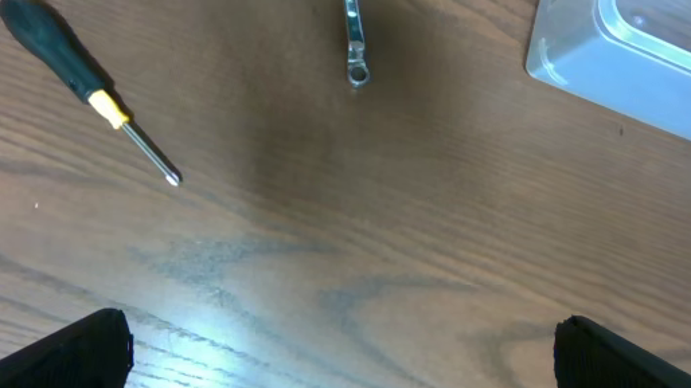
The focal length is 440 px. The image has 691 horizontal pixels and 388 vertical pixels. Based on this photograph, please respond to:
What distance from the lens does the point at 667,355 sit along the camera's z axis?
327 mm

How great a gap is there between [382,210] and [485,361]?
0.127m

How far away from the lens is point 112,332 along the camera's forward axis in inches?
3.52

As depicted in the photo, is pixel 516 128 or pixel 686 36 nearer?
pixel 516 128

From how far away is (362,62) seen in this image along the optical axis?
297mm

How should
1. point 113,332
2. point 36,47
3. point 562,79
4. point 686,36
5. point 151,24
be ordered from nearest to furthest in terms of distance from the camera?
point 113,332, point 36,47, point 151,24, point 562,79, point 686,36

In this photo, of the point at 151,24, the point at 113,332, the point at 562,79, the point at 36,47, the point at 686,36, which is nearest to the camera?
the point at 113,332

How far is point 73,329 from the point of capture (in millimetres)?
81

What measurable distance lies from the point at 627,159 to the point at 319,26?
0.835ft

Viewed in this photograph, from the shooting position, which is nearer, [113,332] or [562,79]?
[113,332]

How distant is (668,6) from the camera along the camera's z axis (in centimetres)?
34.9

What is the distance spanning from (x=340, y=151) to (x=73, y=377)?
23.3 centimetres

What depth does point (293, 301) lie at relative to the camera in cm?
28.4

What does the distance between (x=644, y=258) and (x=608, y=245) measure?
1.28 inches

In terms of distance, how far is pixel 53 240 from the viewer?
0.863 ft

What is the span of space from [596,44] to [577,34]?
0.029 m

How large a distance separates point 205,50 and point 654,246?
35.9 cm

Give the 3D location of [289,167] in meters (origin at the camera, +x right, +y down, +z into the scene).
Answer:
(-0.037, -0.018, 0.290)

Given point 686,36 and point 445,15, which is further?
point 686,36

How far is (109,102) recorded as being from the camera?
0.264 metres

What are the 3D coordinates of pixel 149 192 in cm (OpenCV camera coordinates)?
(-12.4, -0.1, 27.4)

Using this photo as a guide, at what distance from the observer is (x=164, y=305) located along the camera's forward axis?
0.271 metres

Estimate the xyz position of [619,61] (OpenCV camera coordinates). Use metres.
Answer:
(0.161, -0.079, 0.254)
